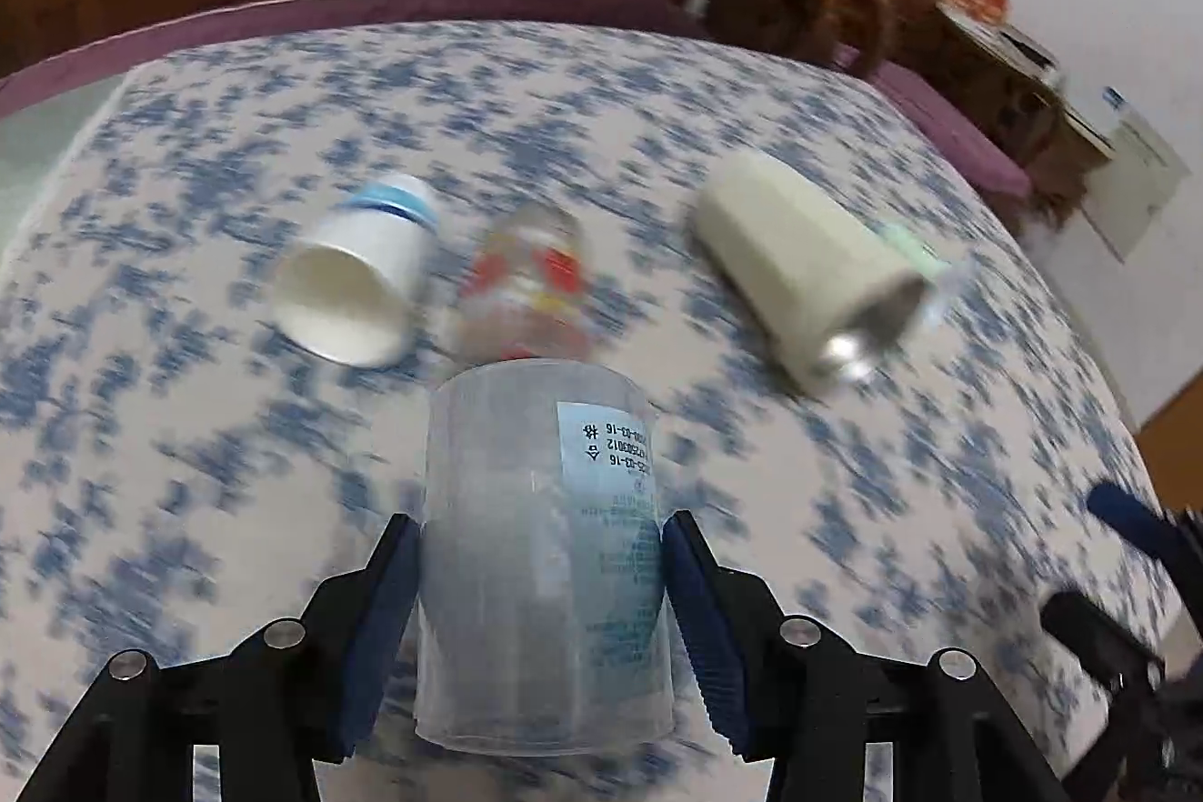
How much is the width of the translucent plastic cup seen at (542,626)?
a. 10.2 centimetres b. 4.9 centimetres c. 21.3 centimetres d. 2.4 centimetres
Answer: b
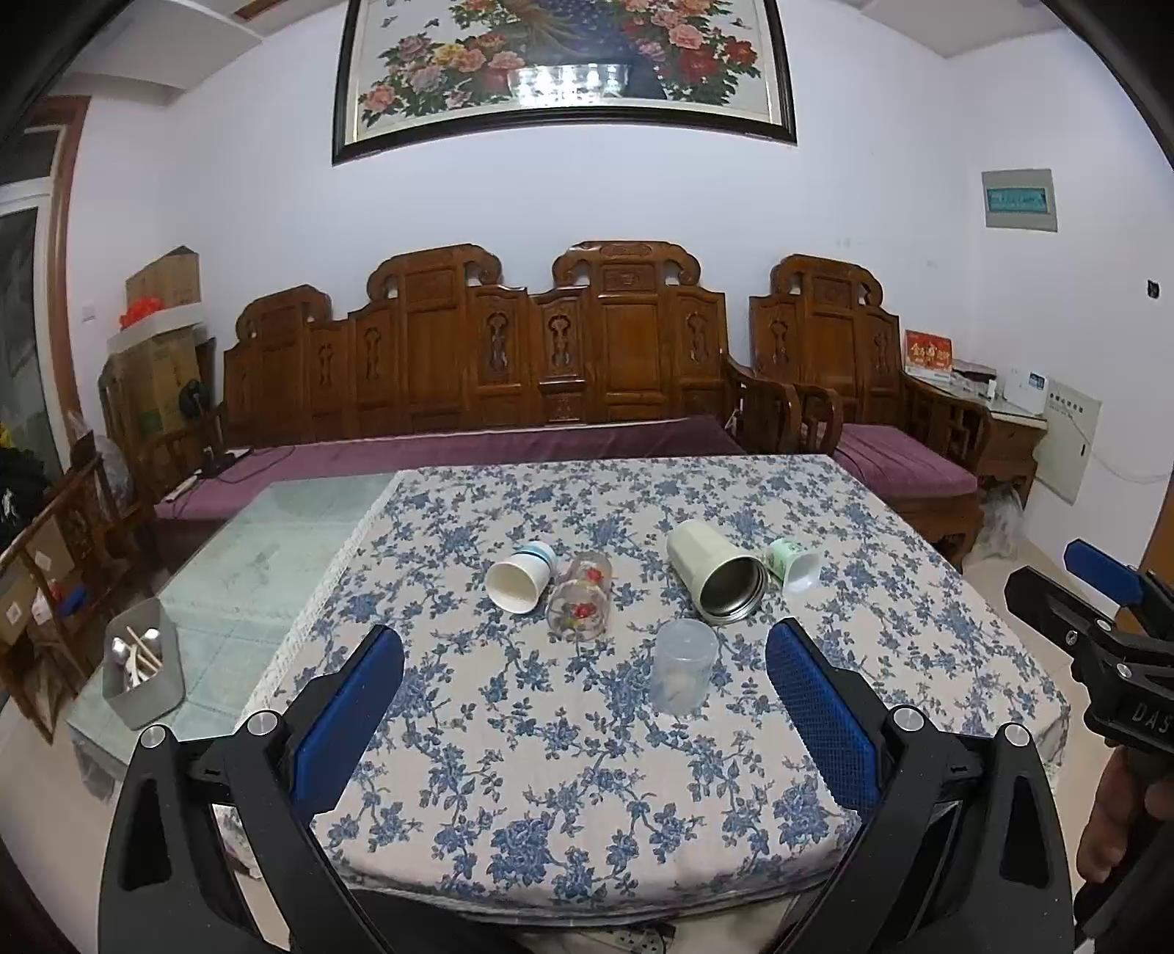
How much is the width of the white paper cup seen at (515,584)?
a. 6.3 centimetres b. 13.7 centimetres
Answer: a
